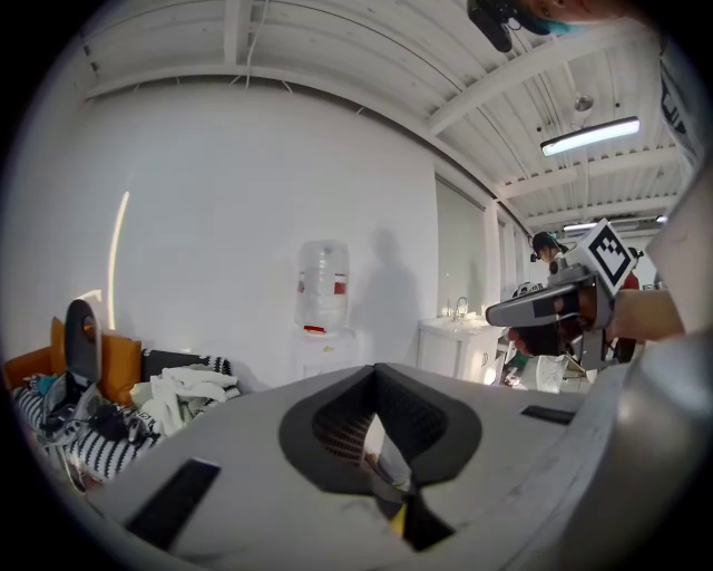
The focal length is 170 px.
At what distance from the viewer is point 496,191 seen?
210.2 centimetres

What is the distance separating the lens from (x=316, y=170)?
1.007 meters

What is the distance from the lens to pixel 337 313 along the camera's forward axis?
79.9cm

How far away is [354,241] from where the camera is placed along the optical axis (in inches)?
44.70

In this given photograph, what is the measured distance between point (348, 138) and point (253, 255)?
3.800ft

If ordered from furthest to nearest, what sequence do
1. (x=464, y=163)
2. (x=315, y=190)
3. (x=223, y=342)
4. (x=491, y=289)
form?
(x=491, y=289), (x=464, y=163), (x=315, y=190), (x=223, y=342)

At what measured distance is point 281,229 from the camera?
36.00 inches

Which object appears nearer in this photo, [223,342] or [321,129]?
[223,342]

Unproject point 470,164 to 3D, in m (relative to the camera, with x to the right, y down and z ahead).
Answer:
(1.416, -1.546, 1.704)

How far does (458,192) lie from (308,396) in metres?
2.781

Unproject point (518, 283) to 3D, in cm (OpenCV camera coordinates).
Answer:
(363.6, 3.6, 307.9)

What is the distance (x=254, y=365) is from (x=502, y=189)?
12.953 ft

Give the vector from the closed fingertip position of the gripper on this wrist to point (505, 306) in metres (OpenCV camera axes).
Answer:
(0.150, -0.027, 0.042)

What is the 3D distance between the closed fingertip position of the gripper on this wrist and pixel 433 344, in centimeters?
137.1

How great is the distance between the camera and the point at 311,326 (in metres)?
0.769

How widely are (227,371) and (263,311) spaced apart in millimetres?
415

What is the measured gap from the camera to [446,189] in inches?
75.39

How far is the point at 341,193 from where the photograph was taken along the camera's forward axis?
3.576ft

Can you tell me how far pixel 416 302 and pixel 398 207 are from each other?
0.821m

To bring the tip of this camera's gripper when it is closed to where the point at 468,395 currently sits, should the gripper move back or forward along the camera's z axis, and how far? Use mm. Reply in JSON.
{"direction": "back", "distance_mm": 54}

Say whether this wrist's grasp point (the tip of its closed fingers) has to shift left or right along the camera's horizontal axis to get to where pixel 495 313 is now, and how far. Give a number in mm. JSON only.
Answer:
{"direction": "right", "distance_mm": 144}

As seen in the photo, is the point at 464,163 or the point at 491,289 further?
the point at 491,289

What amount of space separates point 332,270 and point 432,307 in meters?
1.132

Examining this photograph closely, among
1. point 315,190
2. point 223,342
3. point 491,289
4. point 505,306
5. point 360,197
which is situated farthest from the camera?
point 491,289

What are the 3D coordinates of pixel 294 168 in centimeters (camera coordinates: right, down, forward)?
(-44.6, -74.6, 93.7)

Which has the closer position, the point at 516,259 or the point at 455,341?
the point at 455,341

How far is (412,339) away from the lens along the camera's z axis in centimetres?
139.0
